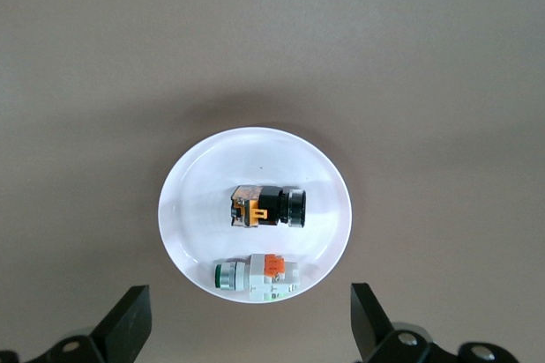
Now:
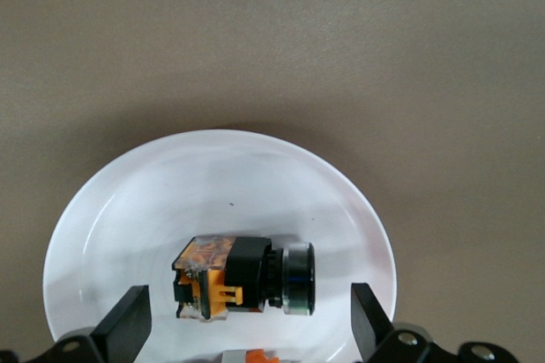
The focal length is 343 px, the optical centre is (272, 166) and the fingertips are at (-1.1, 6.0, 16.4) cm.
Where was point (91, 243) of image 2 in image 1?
[182, 186]
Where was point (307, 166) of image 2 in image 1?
[305, 148]
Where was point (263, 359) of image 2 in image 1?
[274, 258]
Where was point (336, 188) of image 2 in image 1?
[320, 161]
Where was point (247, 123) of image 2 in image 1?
[271, 123]
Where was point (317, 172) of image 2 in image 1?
[310, 152]
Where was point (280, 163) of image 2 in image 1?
[290, 146]
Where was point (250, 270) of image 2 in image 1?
[271, 201]
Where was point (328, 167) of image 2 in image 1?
[316, 150]
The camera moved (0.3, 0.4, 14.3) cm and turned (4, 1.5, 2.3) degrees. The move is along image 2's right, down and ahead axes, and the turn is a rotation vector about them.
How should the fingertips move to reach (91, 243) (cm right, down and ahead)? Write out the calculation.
Match in image 1: (182, 186)
Lens distortion: small
With the camera's turn undone = (182, 186) rotated by (-4, -1.5, -2.3) degrees = (173, 214)
Parallax in x = 173 − 91 = 82 px
Pixels from centre = 173 − 272 = -99 px
Depth = (focal length × move right − pixels from centre × move ahead) ÷ parallax = (343 × 0.3 − (-99) × 14.3) ÷ 82 = (102.9 − (-1415.7)) ÷ 82 = 1518.6 ÷ 82 = 18.5 cm
Right of the camera = (x − centre x) × depth ÷ focal length = (91 − 272) × 18.5 ÷ 343 = -9.8 cm
Down from the camera = (y − centre y) × depth ÷ focal length = (243 − 166) × 18.5 ÷ 343 = 4.2 cm
Offset = (right, down, depth) − fingertips = (-9.8, 4.2, 18.5) − (-1.1, 6.0, 16.4) = (-8.7, -1.8, 2.1) cm
Would closing now pinch that exact spot? no
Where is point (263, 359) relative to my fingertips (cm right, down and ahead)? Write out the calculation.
Match in image 1: (274, 258)
Lens distortion: small
With the camera's turn undone = (274, 258) rotated by (-4, -1.5, -2.3) degrees = (269, 284)
Parallax in y = 284 − 359 = -75 px
Pixels from centre = 284 − 166 = 118 px
Depth = (focal length × move down − pixels from centre × move ahead) ÷ parallax = (343 × 0.4 − 118 × 14.3) ÷ (-75) = (137.2 − 1687.4) ÷ (-75) = -1550.2 ÷ (-75) = 20.7 cm
Right of the camera ≈ -0.6 cm
Down from the camera ≈ 11.8 cm
Offset = (right, down, depth) − fingertips = (-0.6, 11.8, 20.7) − (-1.1, 6.0, 16.4) = (0.5, 5.8, 4.3) cm
Would closing now pinch that exact spot? no
